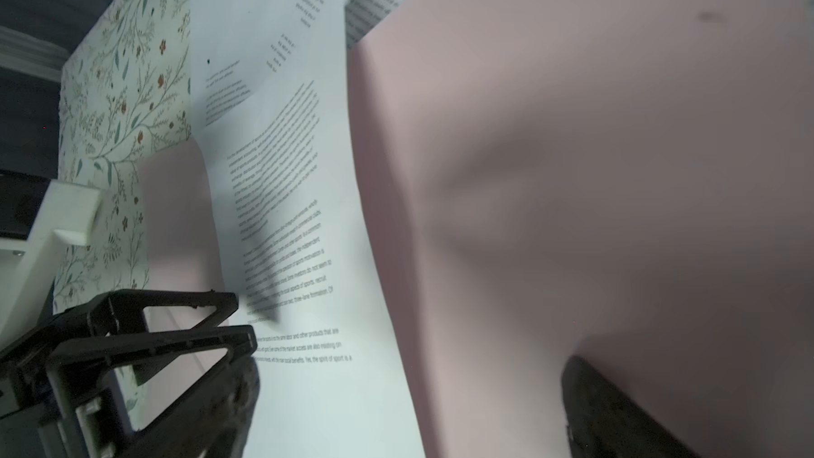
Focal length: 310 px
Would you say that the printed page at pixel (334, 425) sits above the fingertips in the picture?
No.
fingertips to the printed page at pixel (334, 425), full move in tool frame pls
For the tool tip to get to the printed page at pixel (334, 425), move it 4.1 cm to the left, 9.2 cm down and 3.7 cm forward.
